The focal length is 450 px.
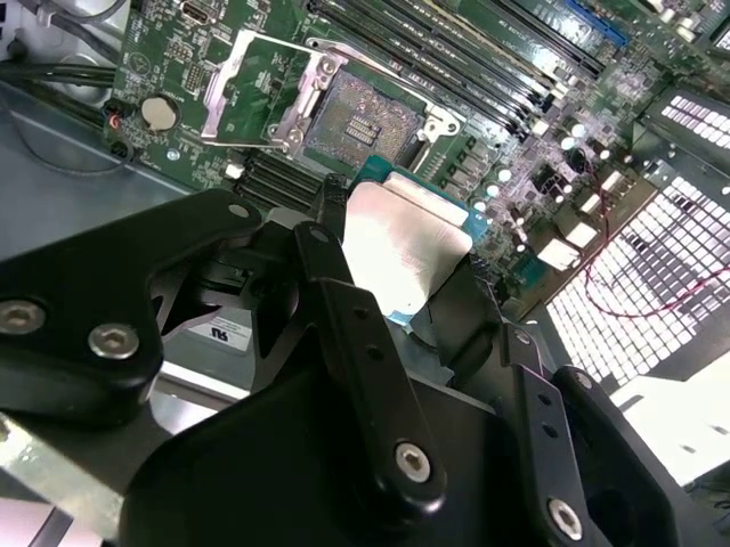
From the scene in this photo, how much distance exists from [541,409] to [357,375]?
0.135 feet

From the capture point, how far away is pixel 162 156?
0.29 m

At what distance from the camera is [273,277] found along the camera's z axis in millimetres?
106

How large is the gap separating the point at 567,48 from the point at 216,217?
0.772 feet

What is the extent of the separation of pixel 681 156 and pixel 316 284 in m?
0.26

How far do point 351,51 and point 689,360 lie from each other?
22.8 cm

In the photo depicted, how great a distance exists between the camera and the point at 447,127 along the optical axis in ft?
0.91

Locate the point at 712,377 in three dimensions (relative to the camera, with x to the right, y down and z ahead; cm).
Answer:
(14.5, 4.4, 18.5)

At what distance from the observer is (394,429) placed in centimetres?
6.4

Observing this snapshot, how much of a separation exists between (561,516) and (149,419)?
0.201ft

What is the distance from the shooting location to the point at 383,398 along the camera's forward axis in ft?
0.23

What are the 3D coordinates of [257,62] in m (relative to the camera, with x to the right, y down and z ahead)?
(-0.061, -0.121, 0.259)

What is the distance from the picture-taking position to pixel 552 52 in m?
0.25

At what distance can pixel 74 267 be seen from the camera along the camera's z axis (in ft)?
0.23

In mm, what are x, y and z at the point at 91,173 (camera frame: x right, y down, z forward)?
(-158, -57, 261)

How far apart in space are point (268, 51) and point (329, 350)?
0.23 meters

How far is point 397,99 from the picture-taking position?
0.27 metres

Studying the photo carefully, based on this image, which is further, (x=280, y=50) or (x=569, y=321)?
(x=569, y=321)

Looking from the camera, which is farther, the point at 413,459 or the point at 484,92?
the point at 484,92

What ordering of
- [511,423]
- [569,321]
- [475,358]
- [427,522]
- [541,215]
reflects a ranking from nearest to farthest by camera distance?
[427,522]
[511,423]
[475,358]
[569,321]
[541,215]

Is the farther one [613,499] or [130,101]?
[130,101]

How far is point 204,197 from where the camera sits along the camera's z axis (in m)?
0.10

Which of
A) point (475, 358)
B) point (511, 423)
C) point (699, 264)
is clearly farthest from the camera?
point (699, 264)
